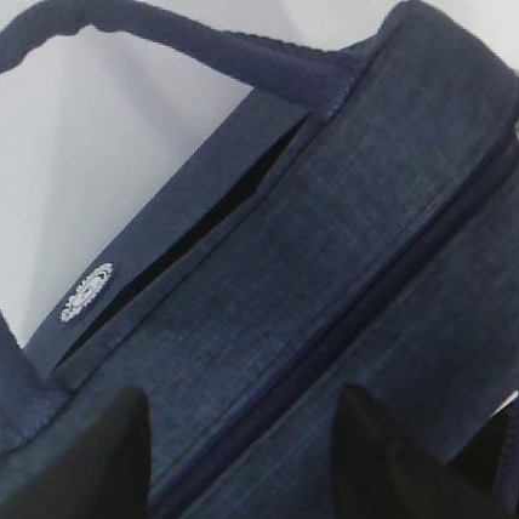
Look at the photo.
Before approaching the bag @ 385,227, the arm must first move 42 mm to the right and 26 mm up.
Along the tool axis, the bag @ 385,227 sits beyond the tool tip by 67 mm.
